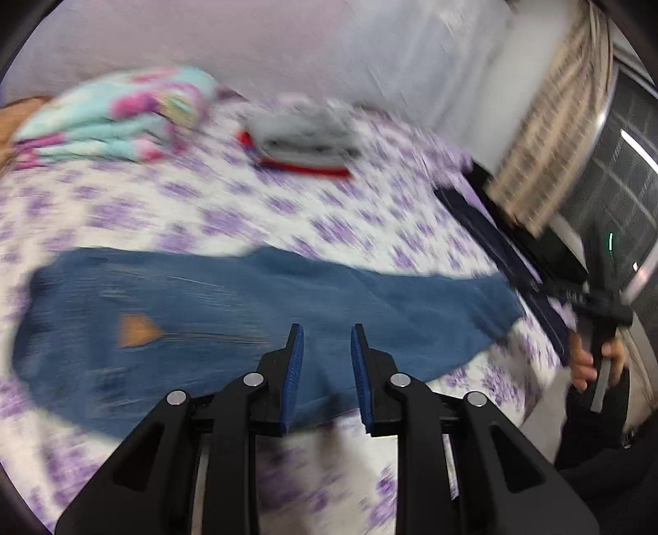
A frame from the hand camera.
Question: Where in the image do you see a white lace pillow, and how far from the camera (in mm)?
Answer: no white lace pillow in this image

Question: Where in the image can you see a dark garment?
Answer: (494, 247)

